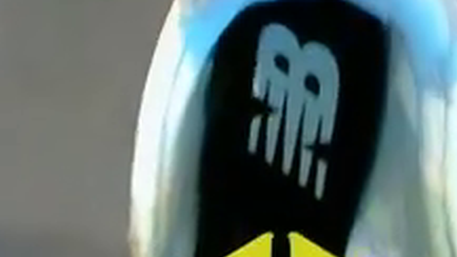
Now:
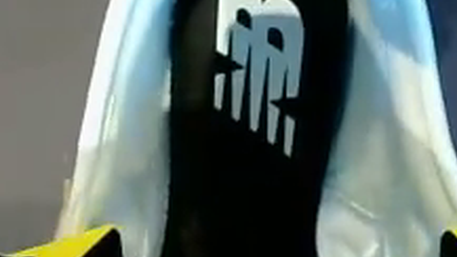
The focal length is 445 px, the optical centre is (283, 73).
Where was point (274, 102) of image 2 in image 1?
[308, 146]
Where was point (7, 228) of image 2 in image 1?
[23, 250]
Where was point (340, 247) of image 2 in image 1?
out of view
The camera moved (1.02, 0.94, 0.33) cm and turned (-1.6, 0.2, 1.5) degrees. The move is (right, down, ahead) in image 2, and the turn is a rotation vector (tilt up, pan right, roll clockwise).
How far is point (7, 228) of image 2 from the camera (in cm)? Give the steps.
In image 1: (23, 250)
Lens distortion: too large to triangulate
Depth ≈ 20.1 cm
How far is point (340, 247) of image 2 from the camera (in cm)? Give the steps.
In image 1: out of view, so can't triangulate
Depth ≈ 15.0 cm
